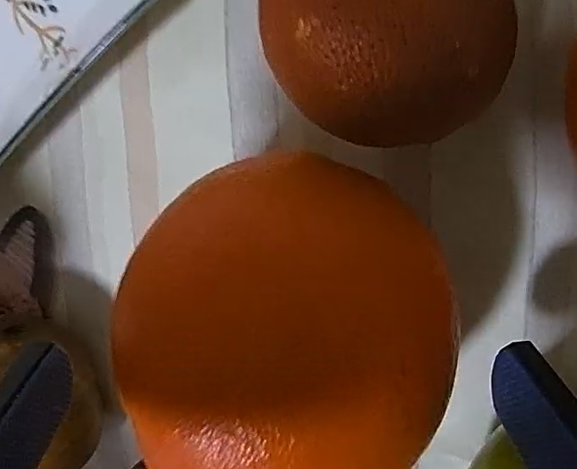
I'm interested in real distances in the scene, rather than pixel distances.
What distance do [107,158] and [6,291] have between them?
3.54 inches

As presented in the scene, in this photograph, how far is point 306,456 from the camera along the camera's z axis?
0.09 m

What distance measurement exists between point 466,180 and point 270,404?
7.9 cm

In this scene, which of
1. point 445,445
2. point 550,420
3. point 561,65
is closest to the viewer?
point 550,420

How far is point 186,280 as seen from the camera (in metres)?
0.10

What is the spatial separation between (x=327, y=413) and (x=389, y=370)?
1.4cm

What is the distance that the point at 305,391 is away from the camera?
0.09m

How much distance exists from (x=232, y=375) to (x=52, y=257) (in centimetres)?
13.0

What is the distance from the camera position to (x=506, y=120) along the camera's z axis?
0.13 metres

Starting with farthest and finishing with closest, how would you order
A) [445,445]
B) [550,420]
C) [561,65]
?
1. [445,445]
2. [561,65]
3. [550,420]

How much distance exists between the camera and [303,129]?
0.478ft

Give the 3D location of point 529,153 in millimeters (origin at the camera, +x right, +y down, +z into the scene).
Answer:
(63, -20, 126)

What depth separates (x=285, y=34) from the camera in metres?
0.10

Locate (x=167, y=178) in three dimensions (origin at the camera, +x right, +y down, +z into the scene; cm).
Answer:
(-3.9, -1.8, 16.5)

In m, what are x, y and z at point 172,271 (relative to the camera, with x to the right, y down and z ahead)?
(-0.022, 0.007, 0.100)

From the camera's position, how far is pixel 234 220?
0.10 metres

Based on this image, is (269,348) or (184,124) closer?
(269,348)

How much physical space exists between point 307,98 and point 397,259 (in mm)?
35

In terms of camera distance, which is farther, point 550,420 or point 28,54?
point 28,54

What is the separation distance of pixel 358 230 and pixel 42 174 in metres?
0.14

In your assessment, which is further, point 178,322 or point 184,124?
point 184,124

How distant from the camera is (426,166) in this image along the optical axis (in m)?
0.14

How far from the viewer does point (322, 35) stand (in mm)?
91
